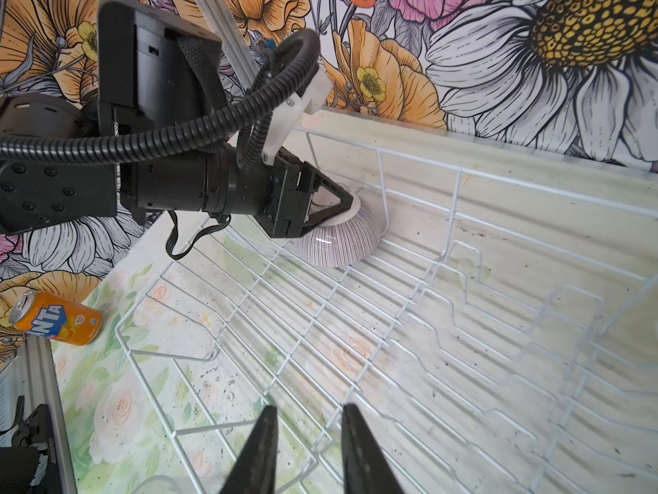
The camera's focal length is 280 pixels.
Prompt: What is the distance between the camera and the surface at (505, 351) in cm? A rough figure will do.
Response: 28 cm

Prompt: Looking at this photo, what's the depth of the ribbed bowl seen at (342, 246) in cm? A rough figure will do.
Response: 32 cm

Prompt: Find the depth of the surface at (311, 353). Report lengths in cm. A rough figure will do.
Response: 34 cm

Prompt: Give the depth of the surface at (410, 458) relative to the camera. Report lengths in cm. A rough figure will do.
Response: 26 cm

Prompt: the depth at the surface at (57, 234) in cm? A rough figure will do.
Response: 53 cm

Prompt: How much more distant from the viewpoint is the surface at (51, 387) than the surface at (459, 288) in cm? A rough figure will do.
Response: 14 cm

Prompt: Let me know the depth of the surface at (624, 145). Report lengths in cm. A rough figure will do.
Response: 34 cm

